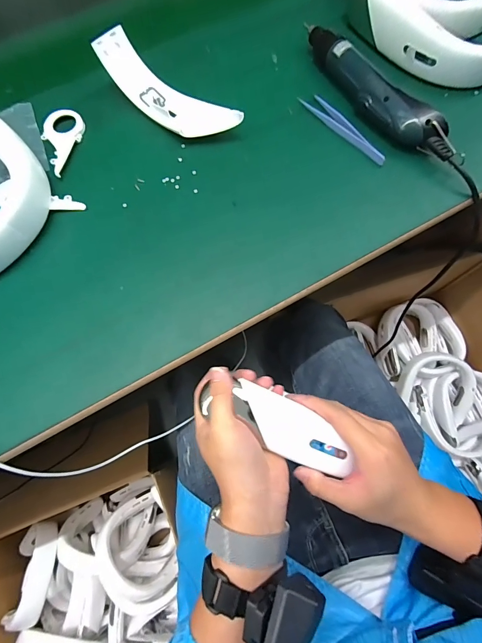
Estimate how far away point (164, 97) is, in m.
0.352
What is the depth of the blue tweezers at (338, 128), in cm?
37.8
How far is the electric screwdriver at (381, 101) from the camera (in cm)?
37.3
